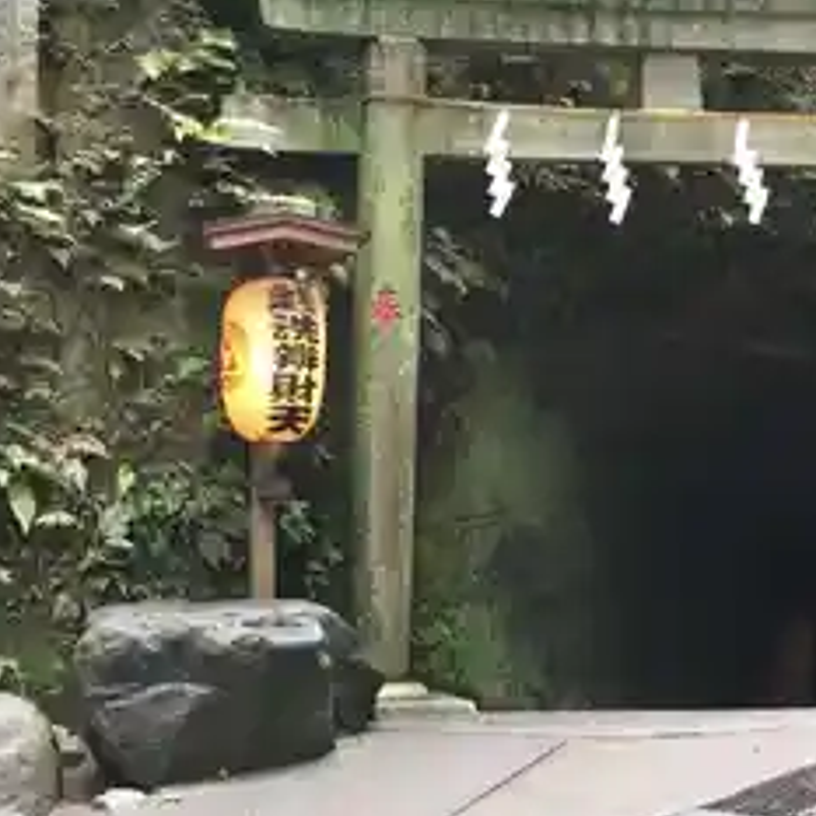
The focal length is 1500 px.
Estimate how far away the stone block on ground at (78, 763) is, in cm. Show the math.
Opposite edges: (62, 725), (71, 801)
Real span ≈ 32.9 cm
Span in pixels = sqrt((71 - 62)^2 + (801 - 725)^2) = 77 px
Distance = focal length * real span / span in pixels = 1500 * 32.9 / 77 = 640.9 cm
